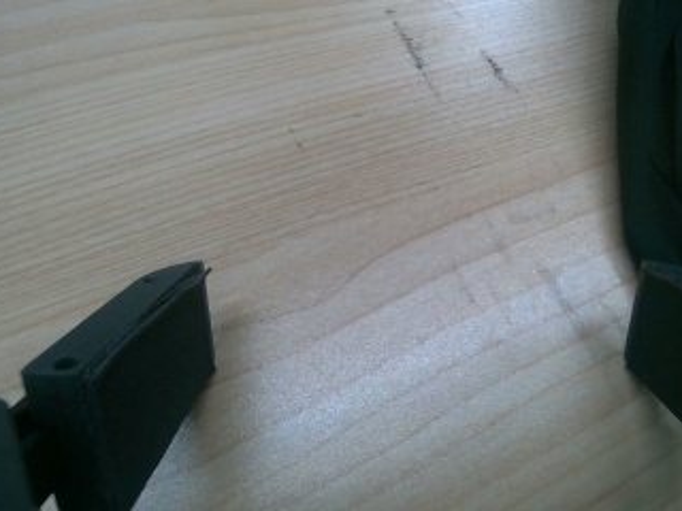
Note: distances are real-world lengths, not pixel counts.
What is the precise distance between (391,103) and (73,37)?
0.345 ft

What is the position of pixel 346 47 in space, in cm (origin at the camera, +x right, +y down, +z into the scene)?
(0.2, -6.5, 14.3)

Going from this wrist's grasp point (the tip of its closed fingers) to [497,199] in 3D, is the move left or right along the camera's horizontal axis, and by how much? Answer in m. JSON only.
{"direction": "right", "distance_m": 0.022}

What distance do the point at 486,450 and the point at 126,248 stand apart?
9.3 centimetres

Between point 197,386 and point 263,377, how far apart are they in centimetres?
1.4

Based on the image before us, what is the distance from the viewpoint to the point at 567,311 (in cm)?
10.0

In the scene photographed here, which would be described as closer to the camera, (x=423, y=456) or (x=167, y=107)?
(x=423, y=456)

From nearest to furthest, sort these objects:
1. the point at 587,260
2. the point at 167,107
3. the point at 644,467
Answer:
the point at 644,467 < the point at 587,260 < the point at 167,107

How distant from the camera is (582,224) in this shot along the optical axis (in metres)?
0.110

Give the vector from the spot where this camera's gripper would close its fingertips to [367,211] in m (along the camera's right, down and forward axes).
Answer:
(-0.011, -0.017, 0.004)

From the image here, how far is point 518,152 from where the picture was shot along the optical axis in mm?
121

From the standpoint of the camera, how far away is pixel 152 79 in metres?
0.141

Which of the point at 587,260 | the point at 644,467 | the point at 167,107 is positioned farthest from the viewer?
the point at 167,107

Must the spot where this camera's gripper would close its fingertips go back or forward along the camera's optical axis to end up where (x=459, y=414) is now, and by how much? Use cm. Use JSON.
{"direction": "back", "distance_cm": 2.0}

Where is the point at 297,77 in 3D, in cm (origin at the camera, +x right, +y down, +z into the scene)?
(-1.3, -5.3, 13.8)

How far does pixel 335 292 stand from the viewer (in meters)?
0.106

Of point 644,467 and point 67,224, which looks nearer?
point 644,467

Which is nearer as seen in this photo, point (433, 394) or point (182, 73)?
point (433, 394)

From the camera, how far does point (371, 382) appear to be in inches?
3.77

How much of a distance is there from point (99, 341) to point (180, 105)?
92mm

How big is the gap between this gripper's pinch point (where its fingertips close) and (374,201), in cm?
2.3

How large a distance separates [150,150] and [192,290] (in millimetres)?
66

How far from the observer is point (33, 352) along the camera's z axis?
103 mm

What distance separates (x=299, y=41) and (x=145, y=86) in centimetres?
4.8

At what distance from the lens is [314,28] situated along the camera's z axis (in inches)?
5.83

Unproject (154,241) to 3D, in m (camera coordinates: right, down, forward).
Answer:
(-0.045, -0.003, 0.115)

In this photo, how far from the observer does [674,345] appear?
0.239 feet
